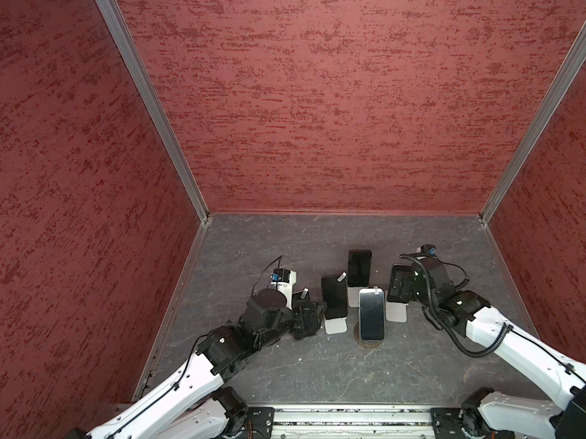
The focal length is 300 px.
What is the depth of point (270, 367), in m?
0.847
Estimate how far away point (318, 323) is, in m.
0.666
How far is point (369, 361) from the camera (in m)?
0.860
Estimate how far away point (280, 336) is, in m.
0.616
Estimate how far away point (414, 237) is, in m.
1.163
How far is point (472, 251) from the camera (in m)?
1.117
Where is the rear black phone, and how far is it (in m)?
(359, 260), 1.073 m
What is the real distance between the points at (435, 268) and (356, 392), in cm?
43.4
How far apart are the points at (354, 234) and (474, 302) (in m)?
0.639
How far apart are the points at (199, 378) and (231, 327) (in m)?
0.108
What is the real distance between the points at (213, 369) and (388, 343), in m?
0.554
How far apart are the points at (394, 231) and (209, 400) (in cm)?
84.1
